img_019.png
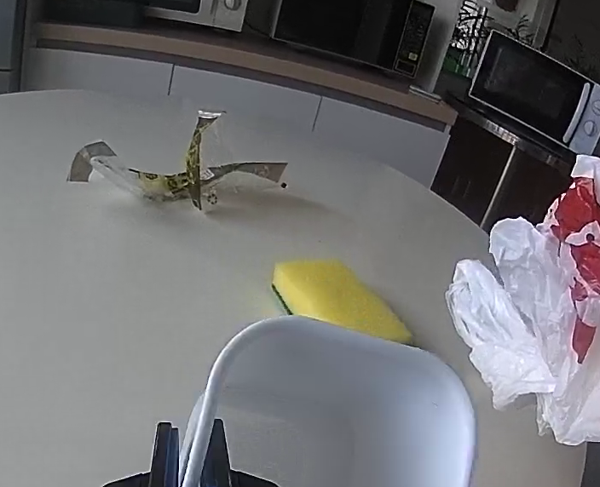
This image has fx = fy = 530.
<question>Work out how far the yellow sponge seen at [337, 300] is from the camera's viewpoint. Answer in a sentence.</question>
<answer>That's 34.0 cm.</answer>
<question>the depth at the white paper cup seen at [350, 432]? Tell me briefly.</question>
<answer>About 12.2 cm from the camera.</answer>
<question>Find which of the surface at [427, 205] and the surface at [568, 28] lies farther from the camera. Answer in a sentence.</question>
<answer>The surface at [568, 28] is further away.</answer>
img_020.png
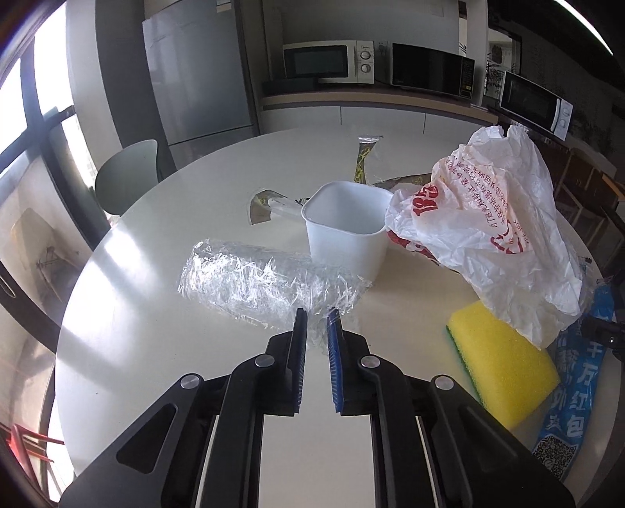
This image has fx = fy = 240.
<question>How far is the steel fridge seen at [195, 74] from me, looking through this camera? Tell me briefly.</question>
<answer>Somewhere near 74.6 cm.</answer>
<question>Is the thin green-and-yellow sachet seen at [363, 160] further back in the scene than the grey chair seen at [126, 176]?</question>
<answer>Nope.</answer>
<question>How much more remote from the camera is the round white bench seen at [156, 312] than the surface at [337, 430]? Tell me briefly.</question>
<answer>Roughly 6.7 cm farther from the camera.</answer>
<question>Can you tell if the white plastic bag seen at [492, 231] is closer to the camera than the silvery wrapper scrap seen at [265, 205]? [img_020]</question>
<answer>Yep.</answer>
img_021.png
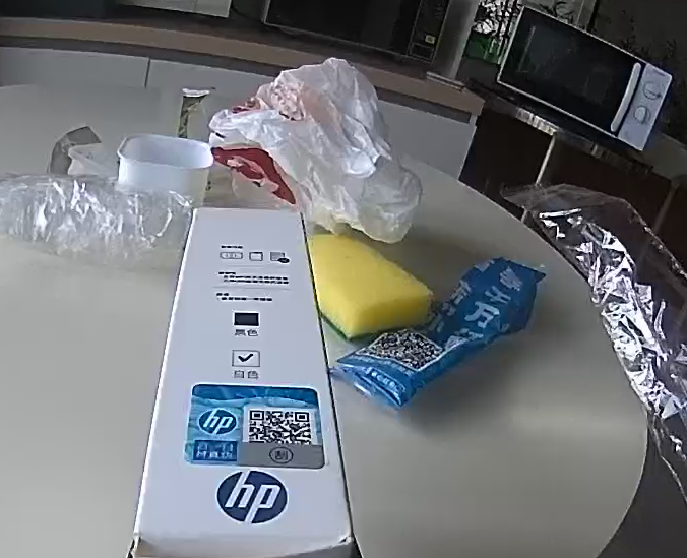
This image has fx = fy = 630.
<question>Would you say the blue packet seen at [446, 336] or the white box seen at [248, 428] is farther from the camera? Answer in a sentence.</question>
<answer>I think the blue packet.</answer>
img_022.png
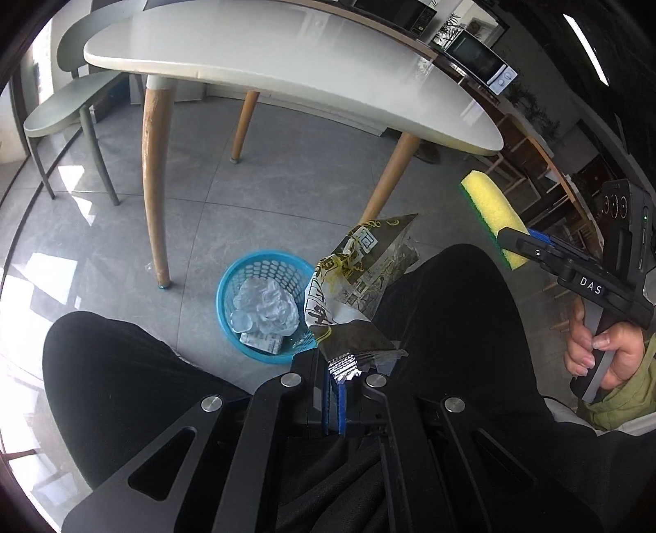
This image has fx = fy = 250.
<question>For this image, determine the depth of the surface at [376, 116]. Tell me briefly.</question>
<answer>Close to 14.0 cm.</answer>
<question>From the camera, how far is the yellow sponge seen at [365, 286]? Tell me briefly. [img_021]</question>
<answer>Approximately 35.9 cm.</answer>
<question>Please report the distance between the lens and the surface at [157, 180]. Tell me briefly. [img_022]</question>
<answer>Somewhere near 34.3 cm.</answer>
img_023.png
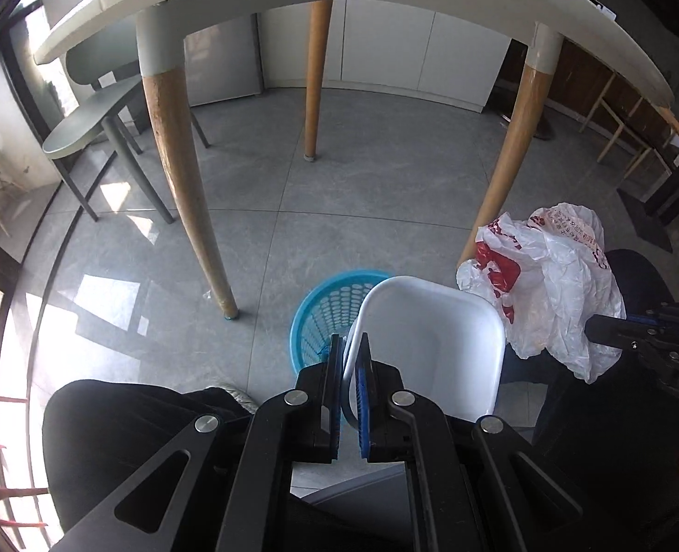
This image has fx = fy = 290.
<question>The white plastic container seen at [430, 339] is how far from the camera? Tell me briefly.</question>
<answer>Looks like 11.9 cm.</answer>
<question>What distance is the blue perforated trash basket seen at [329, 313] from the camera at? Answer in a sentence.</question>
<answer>The camera is 59.3 cm from the blue perforated trash basket seen at [329, 313].</answer>
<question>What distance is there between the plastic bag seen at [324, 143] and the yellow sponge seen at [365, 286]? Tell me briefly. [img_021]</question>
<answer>~8.4 cm</answer>
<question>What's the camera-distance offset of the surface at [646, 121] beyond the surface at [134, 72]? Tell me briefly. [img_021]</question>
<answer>About 24.2 cm.</answer>
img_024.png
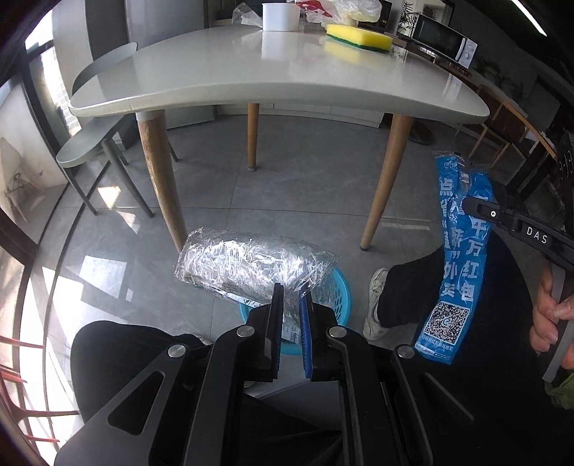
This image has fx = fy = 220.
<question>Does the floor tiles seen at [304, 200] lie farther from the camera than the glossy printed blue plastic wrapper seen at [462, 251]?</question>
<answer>Yep.</answer>
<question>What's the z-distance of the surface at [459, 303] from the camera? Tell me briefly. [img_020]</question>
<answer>Somewhere near 16.7 cm.</answer>
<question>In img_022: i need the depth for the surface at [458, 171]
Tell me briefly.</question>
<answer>Roughly 186.8 cm.</answer>
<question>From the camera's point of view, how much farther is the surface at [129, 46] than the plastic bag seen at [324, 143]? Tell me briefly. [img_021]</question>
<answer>91.8 cm, approximately.</answer>
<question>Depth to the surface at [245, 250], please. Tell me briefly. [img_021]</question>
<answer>15.2 cm.</answer>
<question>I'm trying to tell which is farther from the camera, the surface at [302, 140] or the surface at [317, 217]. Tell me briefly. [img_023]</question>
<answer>Probably the surface at [302, 140].</answer>
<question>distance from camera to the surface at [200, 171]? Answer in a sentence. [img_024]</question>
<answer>The depth is 106.8 cm.</answer>
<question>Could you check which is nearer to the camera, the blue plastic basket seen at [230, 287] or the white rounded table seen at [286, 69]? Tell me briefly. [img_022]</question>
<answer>the white rounded table</answer>
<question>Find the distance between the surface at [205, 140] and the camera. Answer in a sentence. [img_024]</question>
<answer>It's 121.7 cm away.</answer>
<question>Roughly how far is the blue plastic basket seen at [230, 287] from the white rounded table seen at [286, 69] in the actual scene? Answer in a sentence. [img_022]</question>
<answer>The distance is about 51.5 cm.</answer>
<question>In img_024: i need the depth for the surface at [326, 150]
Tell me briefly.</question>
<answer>Looks like 121.6 cm.</answer>
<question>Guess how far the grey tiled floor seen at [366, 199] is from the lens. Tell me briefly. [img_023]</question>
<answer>Around 92.1 cm.</answer>
